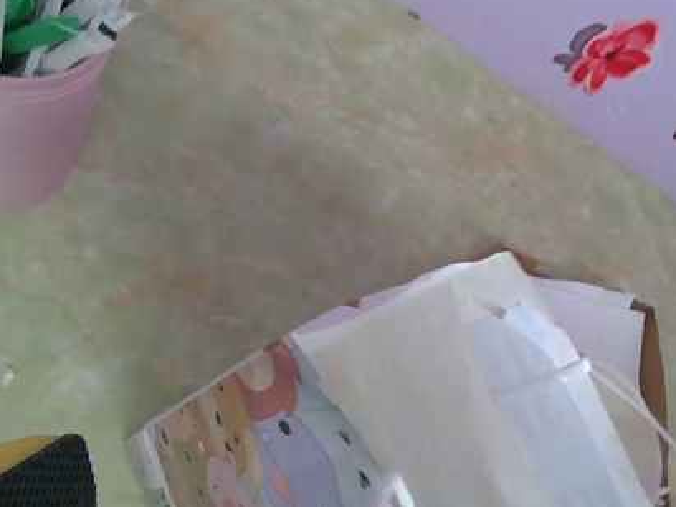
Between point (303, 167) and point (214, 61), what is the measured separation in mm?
122

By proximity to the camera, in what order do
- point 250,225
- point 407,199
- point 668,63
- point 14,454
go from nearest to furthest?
point 14,454 < point 250,225 < point 407,199 < point 668,63

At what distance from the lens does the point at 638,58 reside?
694 mm

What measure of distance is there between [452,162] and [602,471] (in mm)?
444

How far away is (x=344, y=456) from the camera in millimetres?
220

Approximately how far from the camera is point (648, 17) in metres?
0.652

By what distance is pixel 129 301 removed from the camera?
470mm

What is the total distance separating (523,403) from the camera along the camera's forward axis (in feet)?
0.964

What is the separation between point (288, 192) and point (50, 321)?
21.4cm

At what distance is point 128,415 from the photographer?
443mm

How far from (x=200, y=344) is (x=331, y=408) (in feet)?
0.925

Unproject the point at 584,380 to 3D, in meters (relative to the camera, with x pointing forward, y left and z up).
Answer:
(0.272, -0.106, -0.055)

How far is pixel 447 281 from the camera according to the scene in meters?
0.263

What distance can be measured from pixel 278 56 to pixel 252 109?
0.073m

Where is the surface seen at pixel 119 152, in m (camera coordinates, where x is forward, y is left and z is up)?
(0.508, 0.165, 0.077)

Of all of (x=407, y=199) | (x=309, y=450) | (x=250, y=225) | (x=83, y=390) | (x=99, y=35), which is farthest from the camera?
(x=407, y=199)

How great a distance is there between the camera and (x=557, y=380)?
0.915 feet

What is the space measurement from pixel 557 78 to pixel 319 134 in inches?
12.95

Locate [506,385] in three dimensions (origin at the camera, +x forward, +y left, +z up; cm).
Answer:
(29.7, -7.8, -6.1)

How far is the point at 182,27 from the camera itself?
1.896 feet

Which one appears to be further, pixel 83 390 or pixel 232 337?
pixel 232 337

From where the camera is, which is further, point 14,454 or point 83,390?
point 83,390

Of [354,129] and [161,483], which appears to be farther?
[354,129]
